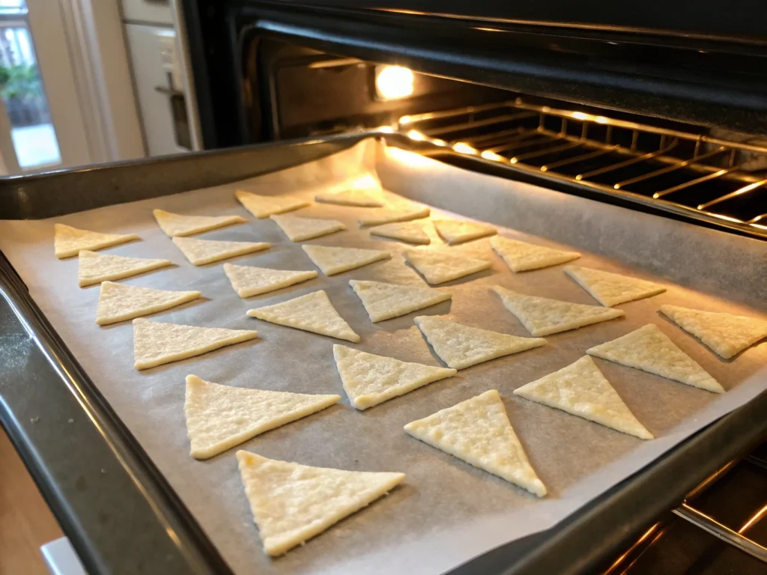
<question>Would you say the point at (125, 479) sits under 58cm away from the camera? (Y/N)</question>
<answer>Y</answer>
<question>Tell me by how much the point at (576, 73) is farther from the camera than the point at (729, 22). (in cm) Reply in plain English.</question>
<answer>It's 7.1cm deeper.</answer>
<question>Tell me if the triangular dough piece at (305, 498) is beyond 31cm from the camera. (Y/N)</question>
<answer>Y</answer>
